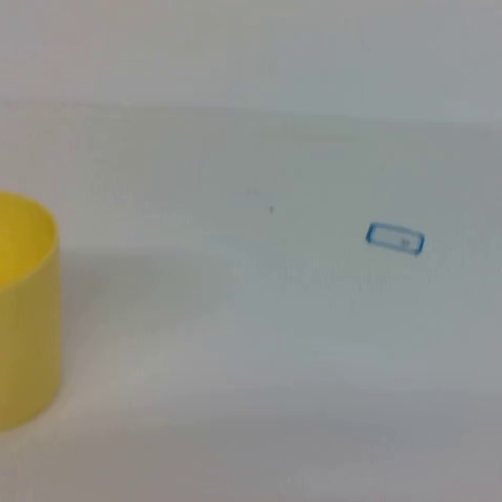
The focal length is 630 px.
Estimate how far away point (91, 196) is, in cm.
44.6
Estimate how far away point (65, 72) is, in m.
0.538
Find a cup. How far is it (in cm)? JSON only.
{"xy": [12, 314], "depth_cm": 25.6}
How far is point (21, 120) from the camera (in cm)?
51.6
